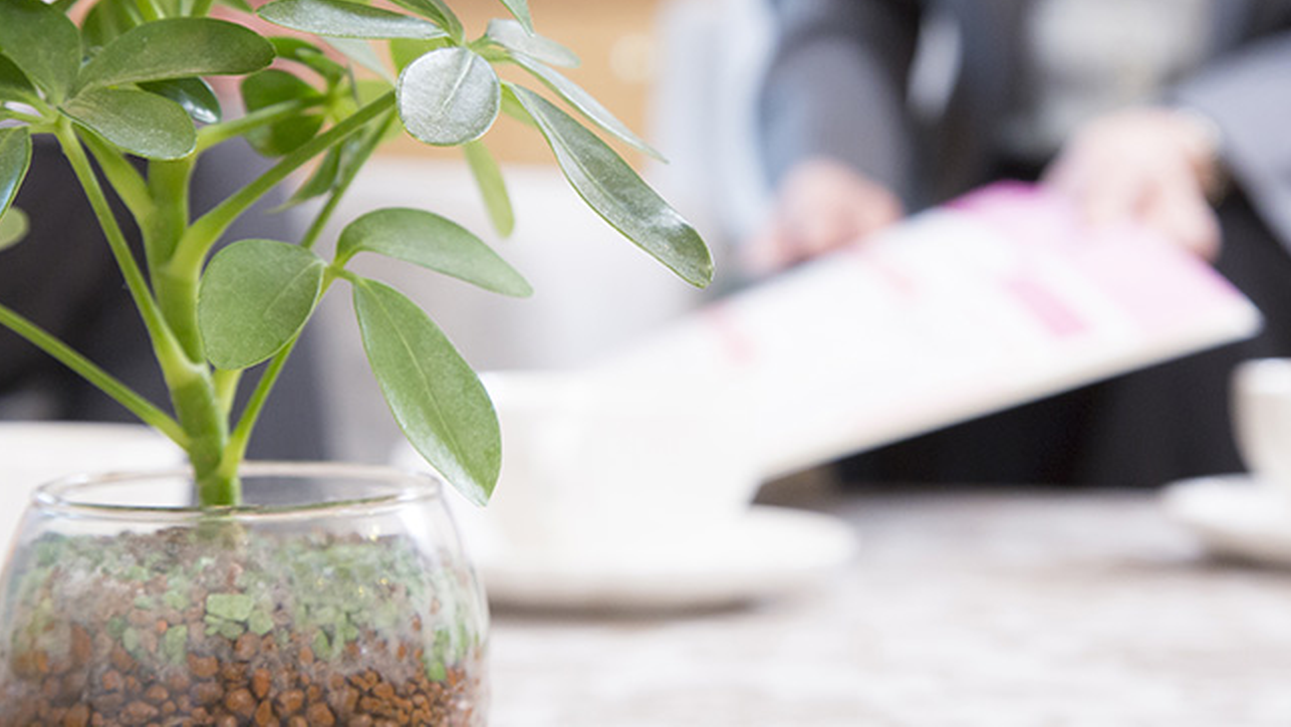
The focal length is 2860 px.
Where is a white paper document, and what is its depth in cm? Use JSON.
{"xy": [942, 322], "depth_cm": 118.5}
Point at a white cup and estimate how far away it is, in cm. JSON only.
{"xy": [615, 462], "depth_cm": 98.0}
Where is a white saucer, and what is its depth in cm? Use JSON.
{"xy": [677, 567], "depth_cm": 95.6}
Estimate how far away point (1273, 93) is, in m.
1.615
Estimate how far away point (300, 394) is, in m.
1.068
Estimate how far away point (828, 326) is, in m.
1.186
